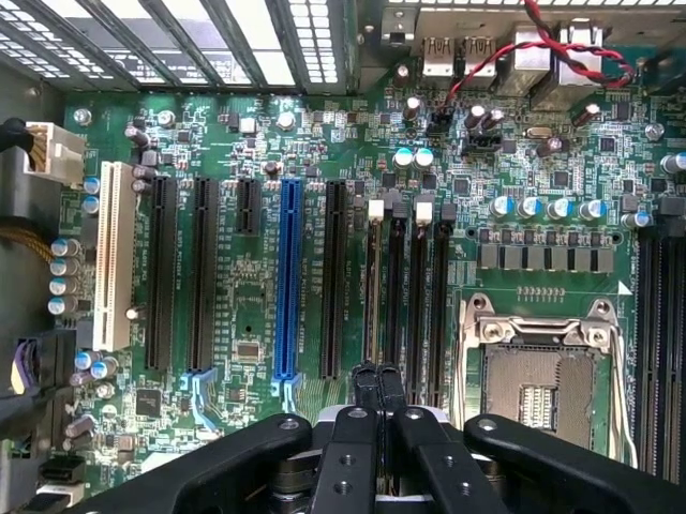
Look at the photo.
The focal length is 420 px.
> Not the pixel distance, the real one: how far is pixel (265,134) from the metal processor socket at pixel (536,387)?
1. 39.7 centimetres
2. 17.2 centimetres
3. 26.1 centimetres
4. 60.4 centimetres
2.
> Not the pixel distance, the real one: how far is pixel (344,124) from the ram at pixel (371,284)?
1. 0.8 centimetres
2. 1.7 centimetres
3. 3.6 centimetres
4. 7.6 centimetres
4.
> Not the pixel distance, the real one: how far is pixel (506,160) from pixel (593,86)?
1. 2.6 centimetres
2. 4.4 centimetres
2.
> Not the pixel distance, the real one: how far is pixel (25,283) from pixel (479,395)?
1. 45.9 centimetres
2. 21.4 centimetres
2.
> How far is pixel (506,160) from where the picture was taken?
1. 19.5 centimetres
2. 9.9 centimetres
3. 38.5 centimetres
1.
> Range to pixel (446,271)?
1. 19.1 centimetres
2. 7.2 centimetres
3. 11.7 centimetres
1.
